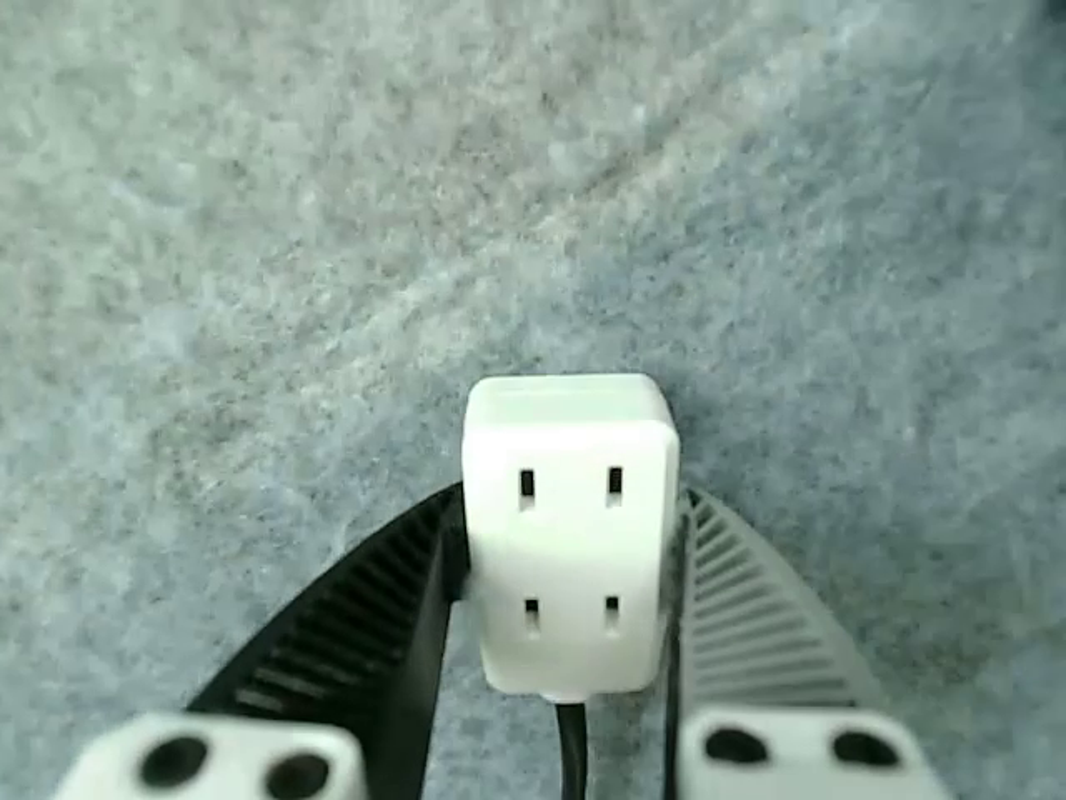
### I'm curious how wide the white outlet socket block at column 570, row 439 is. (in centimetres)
3.0

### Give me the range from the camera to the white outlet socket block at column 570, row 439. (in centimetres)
10.5

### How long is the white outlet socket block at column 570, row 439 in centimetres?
5.4

